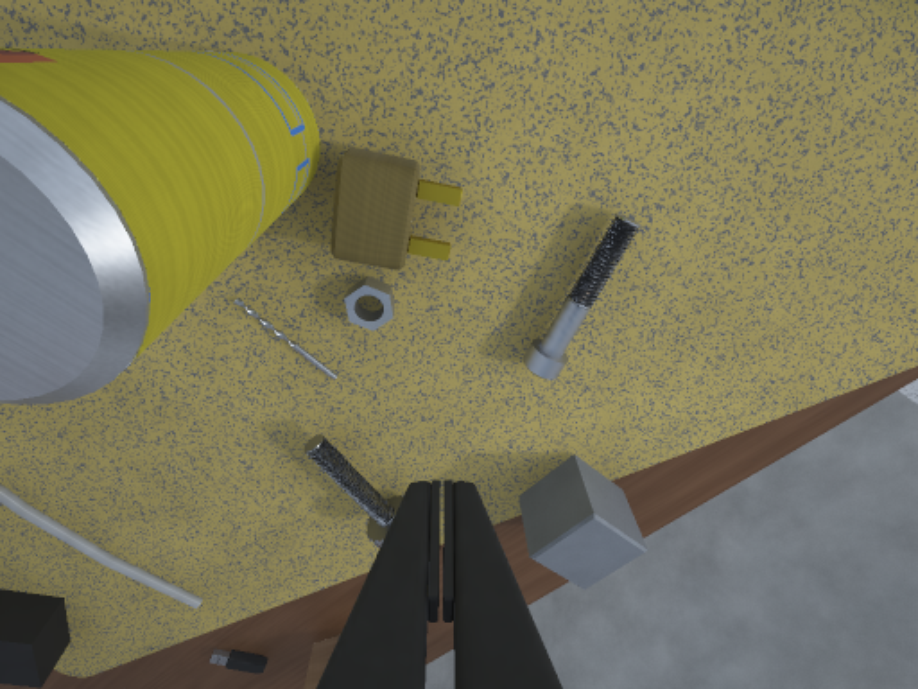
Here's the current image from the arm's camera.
sideways offset the can vs gripper
left by 0.044 m

Figure out the three-component gripper-frame offset to the nut.
left by 0.035 m, up by 0.006 m and forward by 0.100 m

how far should the hand go to the side and up or down to be in front of the point at (508, 43)
right by 0.024 m and up by 0.109 m

